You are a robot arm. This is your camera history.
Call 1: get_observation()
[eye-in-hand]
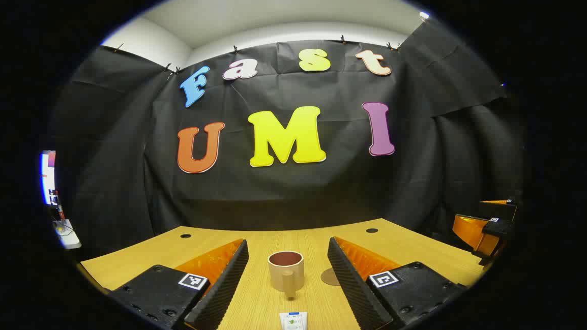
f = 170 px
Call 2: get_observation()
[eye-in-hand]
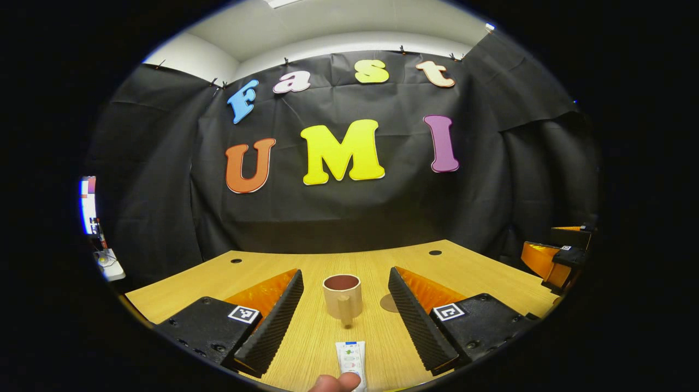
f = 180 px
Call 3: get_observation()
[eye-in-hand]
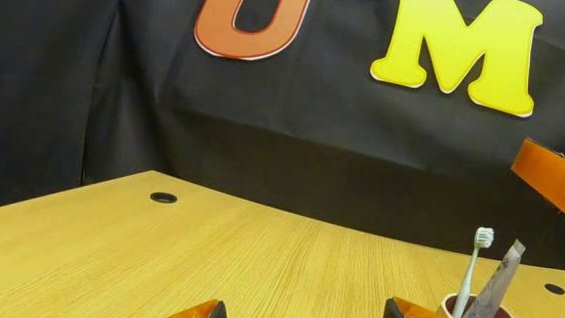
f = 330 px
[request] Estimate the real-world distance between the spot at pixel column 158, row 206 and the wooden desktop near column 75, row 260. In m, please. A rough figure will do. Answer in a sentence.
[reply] It's about 0.22 metres.
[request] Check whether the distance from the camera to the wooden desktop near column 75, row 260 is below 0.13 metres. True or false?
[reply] False
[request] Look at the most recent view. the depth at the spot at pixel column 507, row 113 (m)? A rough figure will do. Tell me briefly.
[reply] Estimated at 0.52 metres.
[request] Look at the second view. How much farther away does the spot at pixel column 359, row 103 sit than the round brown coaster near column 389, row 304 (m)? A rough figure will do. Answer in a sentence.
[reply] Depth difference is 0.40 metres.
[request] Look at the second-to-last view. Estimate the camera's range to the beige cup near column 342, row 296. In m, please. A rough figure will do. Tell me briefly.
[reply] About 0.26 metres from the camera.
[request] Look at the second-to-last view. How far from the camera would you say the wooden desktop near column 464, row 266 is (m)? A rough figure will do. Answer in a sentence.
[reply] The depth is 0.41 metres.
